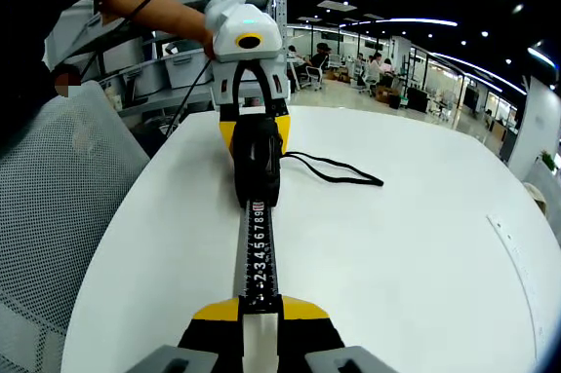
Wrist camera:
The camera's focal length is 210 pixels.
the black numbered blade measured width (centimetres):
2.1
